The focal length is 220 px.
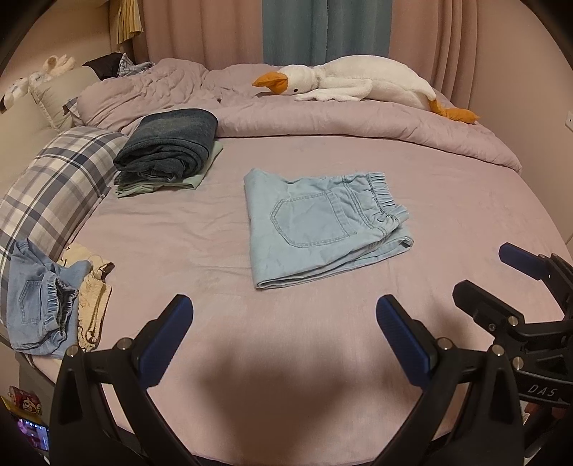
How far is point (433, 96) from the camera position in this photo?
554mm

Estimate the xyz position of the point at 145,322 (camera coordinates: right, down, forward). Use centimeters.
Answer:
(-18.6, 11.6, 23.0)

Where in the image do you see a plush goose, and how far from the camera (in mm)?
(358, 82), 578 mm

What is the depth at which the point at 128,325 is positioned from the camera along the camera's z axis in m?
0.22

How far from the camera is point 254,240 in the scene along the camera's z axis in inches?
11.30

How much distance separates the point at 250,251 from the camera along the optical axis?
283mm

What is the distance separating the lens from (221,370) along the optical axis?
200mm

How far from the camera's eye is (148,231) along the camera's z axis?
32.7 centimetres

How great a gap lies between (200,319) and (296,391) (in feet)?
0.46

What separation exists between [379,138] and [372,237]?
0.41 meters

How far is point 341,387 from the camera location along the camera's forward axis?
0.614 feet

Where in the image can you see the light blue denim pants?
(315, 226)

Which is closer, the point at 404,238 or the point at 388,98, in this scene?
the point at 404,238

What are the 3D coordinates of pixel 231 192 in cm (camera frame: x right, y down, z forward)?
(-10.1, -7.5, 38.8)

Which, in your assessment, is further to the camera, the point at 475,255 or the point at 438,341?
the point at 475,255

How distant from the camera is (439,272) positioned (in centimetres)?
26.9

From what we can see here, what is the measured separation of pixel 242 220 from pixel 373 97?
0.63 m

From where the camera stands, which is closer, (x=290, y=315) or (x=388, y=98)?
(x=290, y=315)

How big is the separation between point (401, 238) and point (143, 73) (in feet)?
3.84
